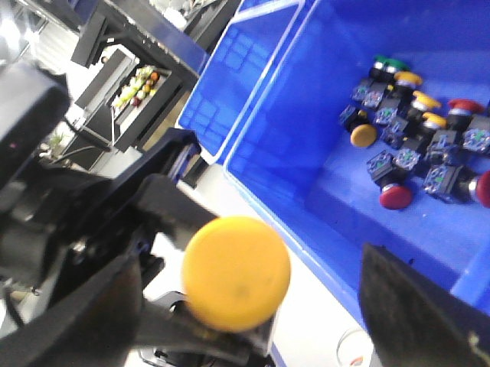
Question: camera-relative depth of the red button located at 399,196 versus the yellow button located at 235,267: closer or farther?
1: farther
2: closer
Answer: 1

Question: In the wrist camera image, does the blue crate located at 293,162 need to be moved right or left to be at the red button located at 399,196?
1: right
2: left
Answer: 1

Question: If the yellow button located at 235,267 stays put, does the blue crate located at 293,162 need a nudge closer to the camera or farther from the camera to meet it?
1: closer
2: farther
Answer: 1

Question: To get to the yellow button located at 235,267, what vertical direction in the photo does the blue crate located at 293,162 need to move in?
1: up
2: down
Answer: 2

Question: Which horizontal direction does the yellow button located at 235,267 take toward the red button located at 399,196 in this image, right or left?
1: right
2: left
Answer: 1

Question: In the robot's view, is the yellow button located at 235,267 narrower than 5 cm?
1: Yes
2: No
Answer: 1

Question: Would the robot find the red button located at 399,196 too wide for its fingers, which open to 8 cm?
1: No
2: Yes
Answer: 1

